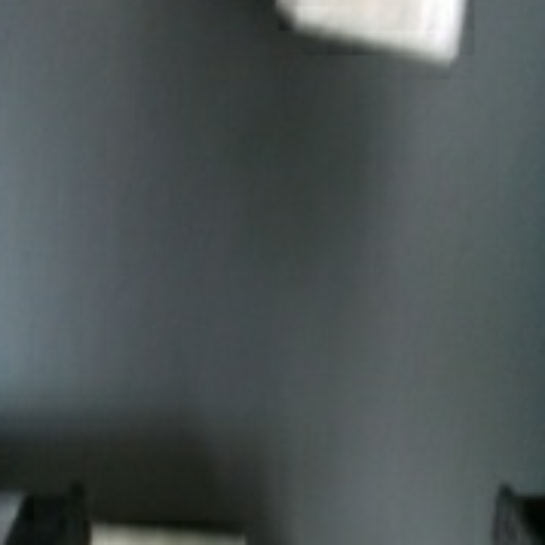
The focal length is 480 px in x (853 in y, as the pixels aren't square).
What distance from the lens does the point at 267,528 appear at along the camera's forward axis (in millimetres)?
147

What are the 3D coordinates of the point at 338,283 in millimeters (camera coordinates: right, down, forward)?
(18, 2, 135)

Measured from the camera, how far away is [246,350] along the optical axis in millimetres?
135

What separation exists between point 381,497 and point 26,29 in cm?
12.2

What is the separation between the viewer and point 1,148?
0.384 ft

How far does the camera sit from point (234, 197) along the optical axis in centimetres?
12.6

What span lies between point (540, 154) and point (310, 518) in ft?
0.29

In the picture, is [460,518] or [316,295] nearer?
[316,295]

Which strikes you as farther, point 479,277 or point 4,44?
point 479,277

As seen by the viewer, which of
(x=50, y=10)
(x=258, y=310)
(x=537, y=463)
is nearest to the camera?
(x=50, y=10)

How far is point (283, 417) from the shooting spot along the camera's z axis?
0.461ft

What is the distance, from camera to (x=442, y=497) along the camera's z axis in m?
0.15

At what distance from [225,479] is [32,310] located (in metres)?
0.06

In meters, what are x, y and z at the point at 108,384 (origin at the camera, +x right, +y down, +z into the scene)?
(-0.044, 0.017, 0.130)

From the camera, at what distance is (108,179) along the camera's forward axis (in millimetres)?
120

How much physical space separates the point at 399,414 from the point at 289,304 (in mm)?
40

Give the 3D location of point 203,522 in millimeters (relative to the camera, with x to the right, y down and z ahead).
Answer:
(-21, 42, 144)

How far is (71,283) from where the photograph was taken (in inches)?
4.89

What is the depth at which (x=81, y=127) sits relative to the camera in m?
0.12

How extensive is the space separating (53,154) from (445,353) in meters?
0.11

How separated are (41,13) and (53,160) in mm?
20

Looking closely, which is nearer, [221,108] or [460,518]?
[221,108]

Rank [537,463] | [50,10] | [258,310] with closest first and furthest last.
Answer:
[50,10] < [258,310] < [537,463]
